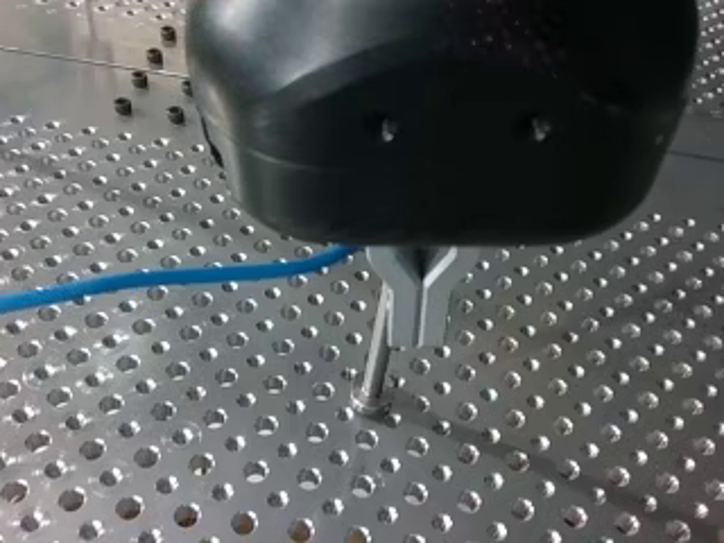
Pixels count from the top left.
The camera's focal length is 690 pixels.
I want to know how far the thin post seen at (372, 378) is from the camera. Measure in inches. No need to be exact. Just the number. 11
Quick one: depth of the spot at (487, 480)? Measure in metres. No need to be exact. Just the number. 0.27
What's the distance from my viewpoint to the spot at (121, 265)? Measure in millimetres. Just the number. 318
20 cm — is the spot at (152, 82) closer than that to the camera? no
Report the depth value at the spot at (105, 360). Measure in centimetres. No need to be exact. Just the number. 28
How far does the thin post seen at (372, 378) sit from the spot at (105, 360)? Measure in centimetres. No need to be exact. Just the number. 11
